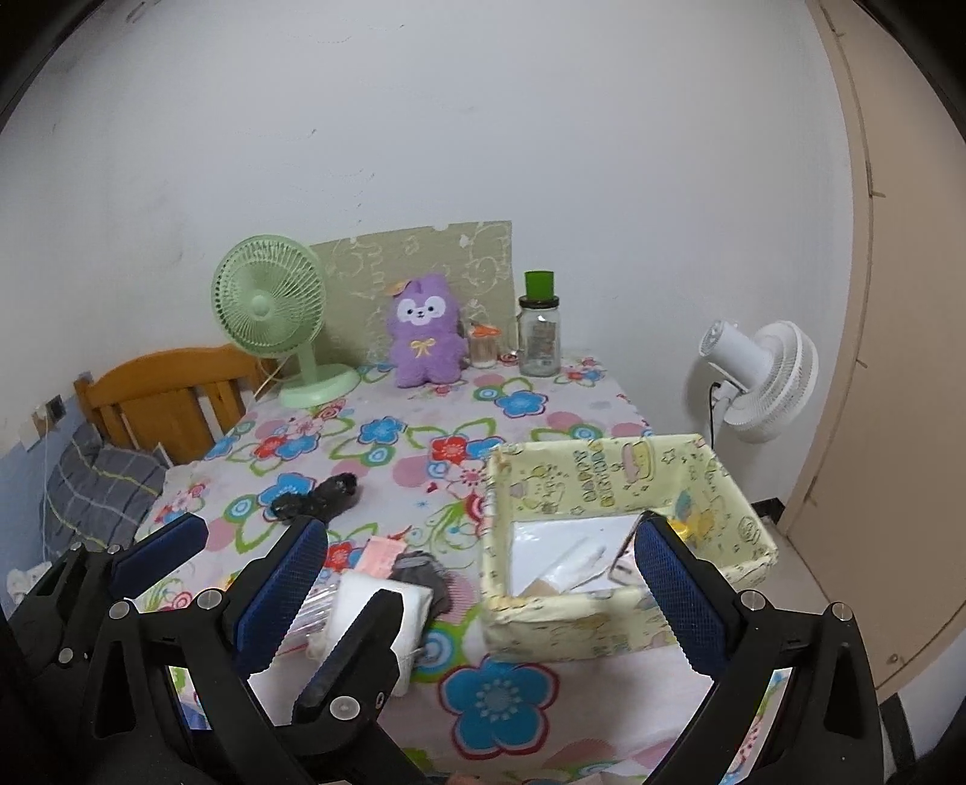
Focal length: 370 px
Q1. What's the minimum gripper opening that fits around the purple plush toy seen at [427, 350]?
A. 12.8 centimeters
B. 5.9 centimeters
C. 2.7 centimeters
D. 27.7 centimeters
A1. A. 12.8 centimeters

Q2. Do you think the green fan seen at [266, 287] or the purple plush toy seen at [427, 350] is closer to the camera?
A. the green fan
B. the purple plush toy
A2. A. the green fan

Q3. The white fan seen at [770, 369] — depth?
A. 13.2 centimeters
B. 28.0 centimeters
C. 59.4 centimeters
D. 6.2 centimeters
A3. C. 59.4 centimeters

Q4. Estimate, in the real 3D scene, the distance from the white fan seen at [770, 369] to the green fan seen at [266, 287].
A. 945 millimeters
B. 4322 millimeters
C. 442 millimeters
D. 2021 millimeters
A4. A. 945 millimeters

